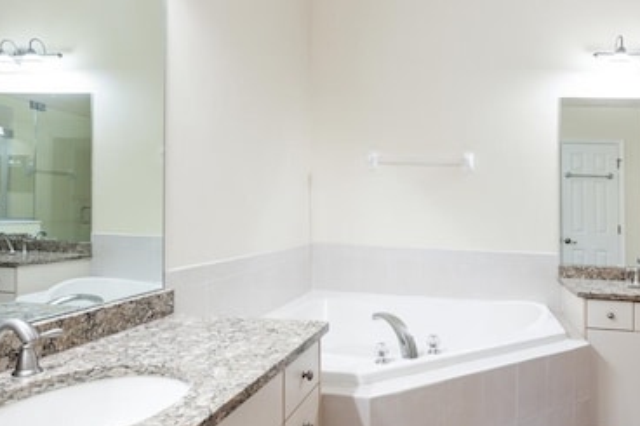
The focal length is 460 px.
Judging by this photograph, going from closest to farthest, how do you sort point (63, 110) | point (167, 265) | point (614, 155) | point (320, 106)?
point (63, 110), point (167, 265), point (614, 155), point (320, 106)

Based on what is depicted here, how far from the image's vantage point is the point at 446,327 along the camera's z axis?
2.59 metres

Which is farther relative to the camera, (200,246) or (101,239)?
(200,246)

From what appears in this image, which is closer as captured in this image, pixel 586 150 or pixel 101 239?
pixel 101 239

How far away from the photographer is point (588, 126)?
258 centimetres

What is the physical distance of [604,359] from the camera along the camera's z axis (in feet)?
6.62

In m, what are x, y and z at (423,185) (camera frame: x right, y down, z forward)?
(0.67, -0.17, 2.85)

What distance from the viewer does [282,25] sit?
8.68 ft

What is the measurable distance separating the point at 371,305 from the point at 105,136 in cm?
173

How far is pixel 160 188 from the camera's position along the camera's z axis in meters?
1.66

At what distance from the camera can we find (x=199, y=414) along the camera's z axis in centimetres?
80

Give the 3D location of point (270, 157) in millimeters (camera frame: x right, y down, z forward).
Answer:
(-228, -272, 2483)

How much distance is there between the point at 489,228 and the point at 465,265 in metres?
0.27

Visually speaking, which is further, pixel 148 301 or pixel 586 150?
pixel 586 150

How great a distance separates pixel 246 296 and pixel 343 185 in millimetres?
1116

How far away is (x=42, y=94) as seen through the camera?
4.31 feet

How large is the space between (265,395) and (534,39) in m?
2.63

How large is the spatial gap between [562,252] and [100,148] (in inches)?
94.3

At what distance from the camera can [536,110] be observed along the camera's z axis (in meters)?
2.68

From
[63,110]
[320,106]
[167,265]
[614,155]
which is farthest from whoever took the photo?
[320,106]

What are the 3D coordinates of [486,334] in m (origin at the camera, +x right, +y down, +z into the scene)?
(0.98, 0.71, 2.50)

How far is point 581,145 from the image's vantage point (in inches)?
102

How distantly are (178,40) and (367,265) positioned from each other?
1670 mm
